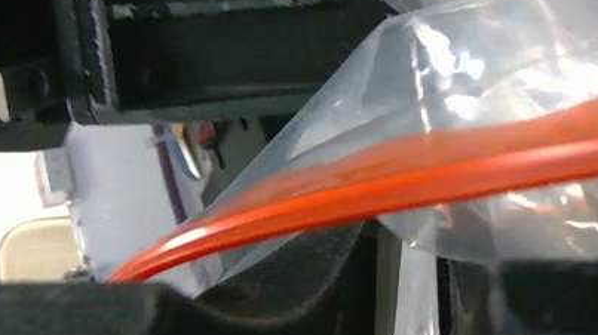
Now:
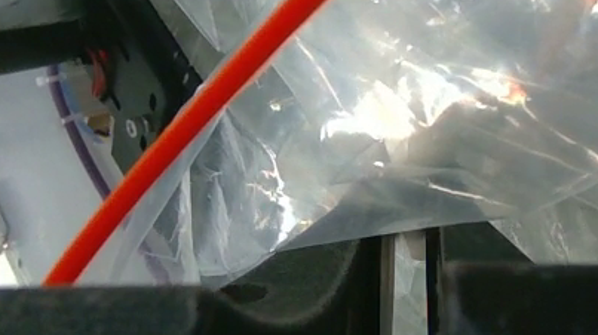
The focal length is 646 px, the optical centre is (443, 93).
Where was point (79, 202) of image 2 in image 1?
[154, 214]
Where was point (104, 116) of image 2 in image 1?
[201, 155]
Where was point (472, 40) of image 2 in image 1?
out of view
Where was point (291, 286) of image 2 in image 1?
on the gripper
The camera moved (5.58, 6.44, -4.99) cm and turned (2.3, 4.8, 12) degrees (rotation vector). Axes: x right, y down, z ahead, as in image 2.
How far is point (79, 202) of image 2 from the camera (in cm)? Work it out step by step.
Same point in image 1: (154, 214)
Lens distortion: small
Corrected for the turn = (154, 214) rotated by (-2.3, -4.8, -12) degrees = (120, 313)
Disparity in y = 313 - 202 = 111 px
Pixels from centre = 313 - 93 = 220 px
Depth = (focal length · move down - pixels from centre · move ahead) / disparity = (646 · 6.44 - 220 · (-4.99)) / 111 = (4160.24 - (-1097.8)) / 111 = 5258.04 / 111 = 47.4 cm
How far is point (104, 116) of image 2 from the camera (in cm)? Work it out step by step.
Same point in image 1: (201, 155)
Lens distortion: small
Corrected for the turn = (201, 155) rotated by (-2.3, -4.8, -12) degrees = (158, 241)
Disparity in y = 241 - 116 = 125 px
Pixels from centre = 241 - 93 = 148 px
Depth = (focal length · move down - pixels from centre · move ahead) / disparity = (646 · 6.44 - 148 · (-4.99)) / 125 = (4160.24 - (-738.52)) / 125 = 4898.76 / 125 = 39.2 cm
